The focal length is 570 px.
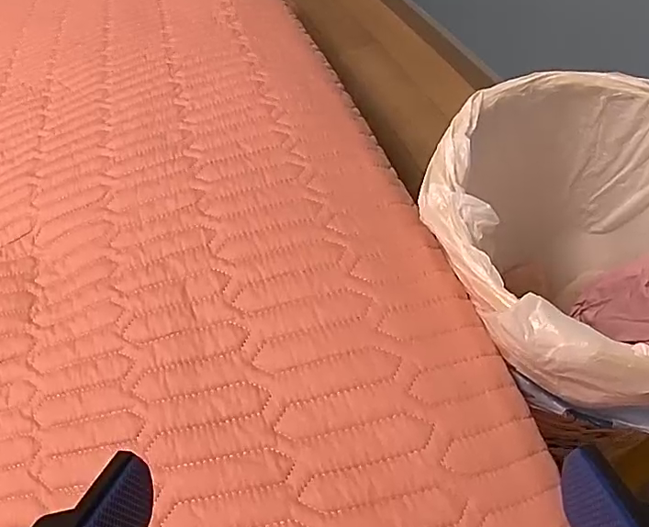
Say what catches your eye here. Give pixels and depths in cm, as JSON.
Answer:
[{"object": "salmon quilted bed", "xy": [71, 294], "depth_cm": 33.6}]

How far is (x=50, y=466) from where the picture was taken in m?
0.262

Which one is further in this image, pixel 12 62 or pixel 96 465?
pixel 12 62

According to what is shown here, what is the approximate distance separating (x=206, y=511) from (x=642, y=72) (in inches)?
31.33

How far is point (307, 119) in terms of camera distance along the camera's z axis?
41.0 centimetres

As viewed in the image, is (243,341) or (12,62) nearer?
(243,341)

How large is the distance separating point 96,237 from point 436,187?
22.4 centimetres

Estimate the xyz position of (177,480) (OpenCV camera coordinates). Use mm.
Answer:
(-72, 103, 251)

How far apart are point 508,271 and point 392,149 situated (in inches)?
26.92

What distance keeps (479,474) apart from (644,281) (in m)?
0.250

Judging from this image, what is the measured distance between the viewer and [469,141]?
0.336 meters

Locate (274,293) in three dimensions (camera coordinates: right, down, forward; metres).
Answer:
(-0.027, 0.016, 0.312)

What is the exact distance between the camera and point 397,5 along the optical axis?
1.466 m

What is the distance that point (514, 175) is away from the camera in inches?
16.58

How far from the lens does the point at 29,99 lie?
505mm

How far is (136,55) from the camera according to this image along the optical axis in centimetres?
51.4

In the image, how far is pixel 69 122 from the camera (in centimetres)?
45.8

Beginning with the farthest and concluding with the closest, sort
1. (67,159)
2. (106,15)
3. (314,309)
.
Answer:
(106,15) → (67,159) → (314,309)
